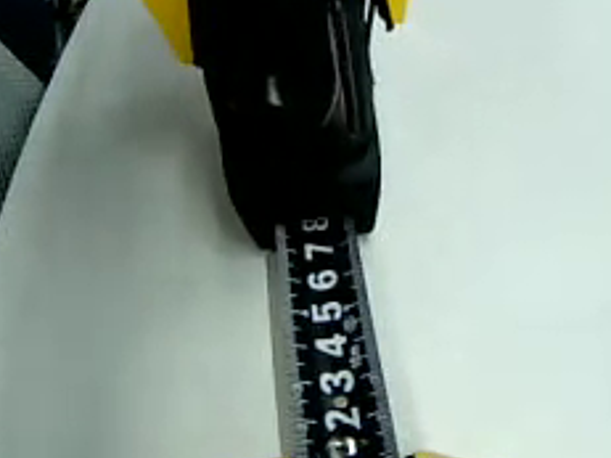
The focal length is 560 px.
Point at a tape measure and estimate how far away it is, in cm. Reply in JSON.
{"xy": [345, 454], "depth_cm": 11.3}
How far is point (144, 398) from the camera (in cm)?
13.9
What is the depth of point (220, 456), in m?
0.13
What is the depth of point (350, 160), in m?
0.15
